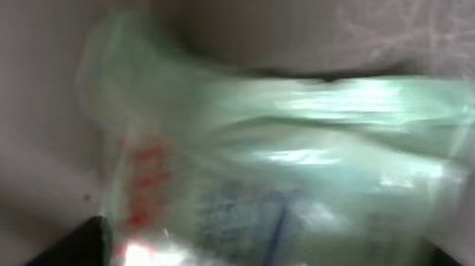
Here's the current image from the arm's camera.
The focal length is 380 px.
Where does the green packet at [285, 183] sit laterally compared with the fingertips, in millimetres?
right by 12 mm
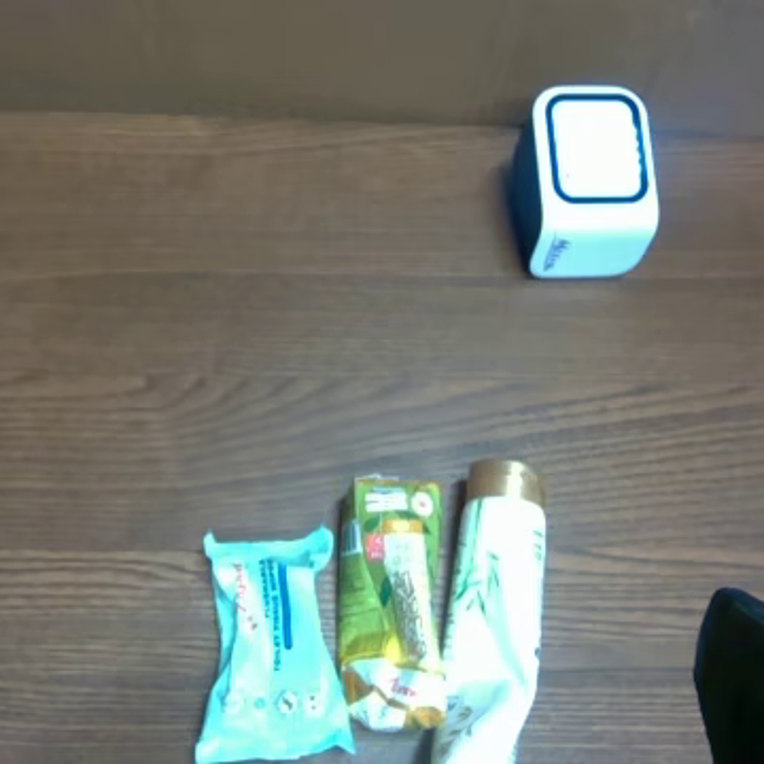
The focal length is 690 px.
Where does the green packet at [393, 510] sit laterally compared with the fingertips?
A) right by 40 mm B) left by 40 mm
A
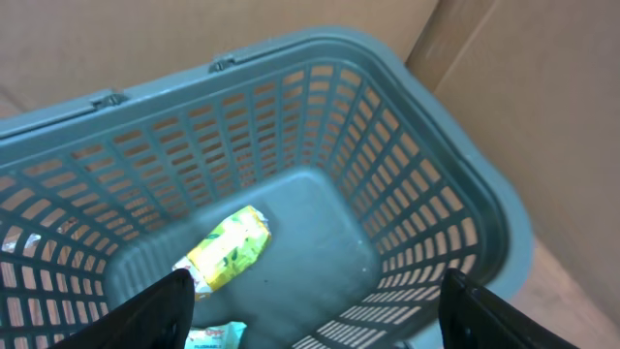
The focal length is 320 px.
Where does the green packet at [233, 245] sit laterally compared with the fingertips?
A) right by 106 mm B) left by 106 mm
B
